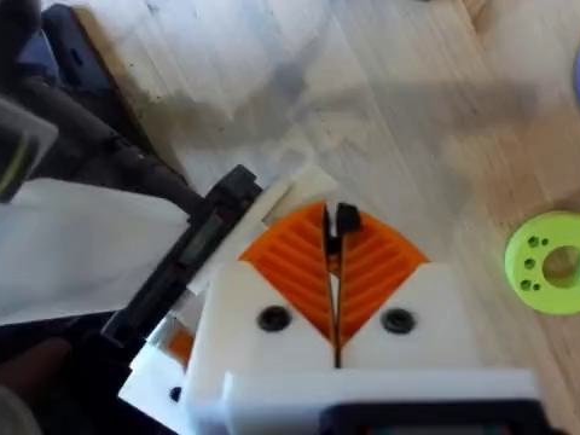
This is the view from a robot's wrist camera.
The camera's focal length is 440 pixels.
the surface at (239, 191) or the surface at (51, 354) in front - The surface at (239, 191).
farther from viewpoint the surface at (291, 96) vs the surface at (82, 265) - The surface at (291, 96).
the surface at (262, 80) depth beyond the surface at (277, 341) - 0.256 metres.
distance camera to the surface at (323, 122) - 0.378 metres.
